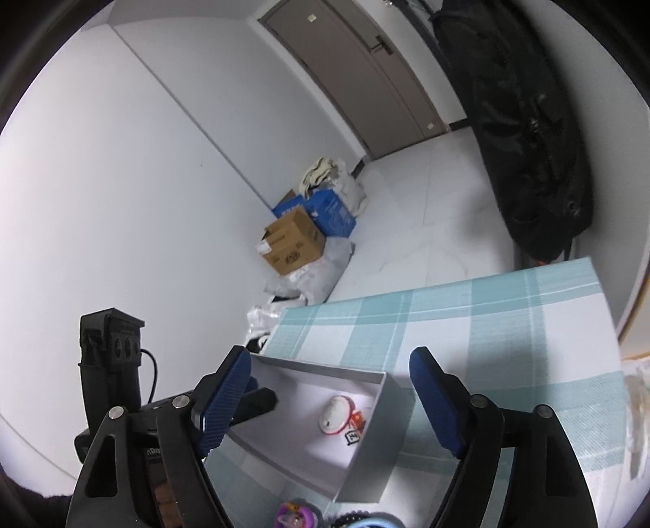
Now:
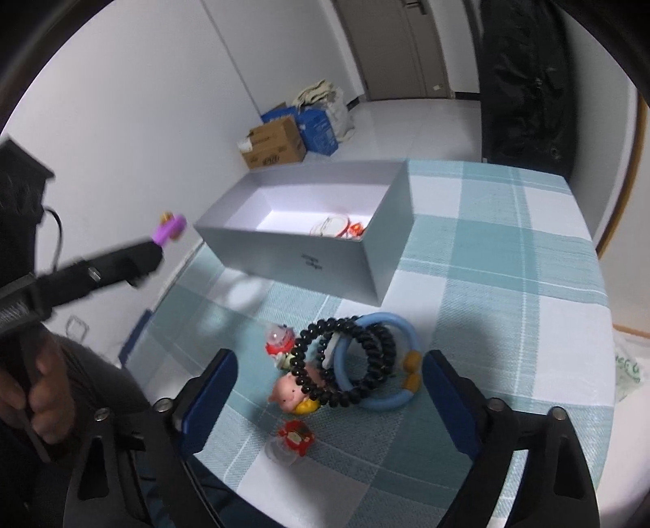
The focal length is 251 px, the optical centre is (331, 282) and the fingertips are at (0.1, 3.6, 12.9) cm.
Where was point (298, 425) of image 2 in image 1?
out of view
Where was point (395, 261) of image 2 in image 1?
[392, 458]
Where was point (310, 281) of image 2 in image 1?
[316, 485]
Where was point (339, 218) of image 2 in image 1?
[343, 402]
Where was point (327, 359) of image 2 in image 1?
out of view
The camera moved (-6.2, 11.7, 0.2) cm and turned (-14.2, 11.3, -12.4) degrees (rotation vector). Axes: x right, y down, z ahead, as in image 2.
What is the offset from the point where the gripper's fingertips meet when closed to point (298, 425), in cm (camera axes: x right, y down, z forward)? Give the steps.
In image 1: out of view, so can't triangulate
Depth ≈ 12.8 cm
Right of the camera ≈ -1.9 cm
Down from the camera ≈ 8.3 cm
From the fingertips = (right, down, depth) − fingertips = (-1.9, 8.3, 12.8) − (0.1, 3.6, 12.9) = (-2.0, 4.7, -0.1) cm
If I closed now, would that point be between the fingertips? no
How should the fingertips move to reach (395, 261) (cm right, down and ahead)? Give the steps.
In image 1: (392, 458)
Lens distortion: too large to triangulate
Depth ≈ 18.3 cm
Right of the camera = (x − centre x) × depth / focal length = (395 − 331) × 18.3 / 251 = 4.7 cm
Down from the camera = (y − centre y) × depth / focal length = (261 − 282) × 18.3 / 251 = -1.5 cm
From the fingertips = (right, down, depth) − fingertips = (4.7, -1.5, 18.3) − (0.1, 3.6, 12.9) = (4.6, -5.1, 5.4) cm
If I closed now, would that point be between the fingertips? no
